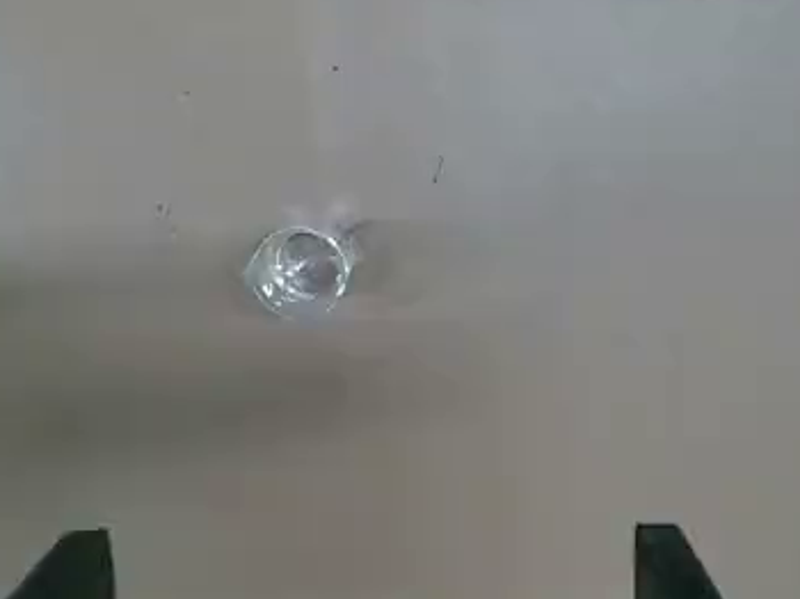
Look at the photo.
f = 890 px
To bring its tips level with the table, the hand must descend 18.2 inches.
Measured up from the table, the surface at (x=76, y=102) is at 0.0 inches.
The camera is 24.0 inches above the table.
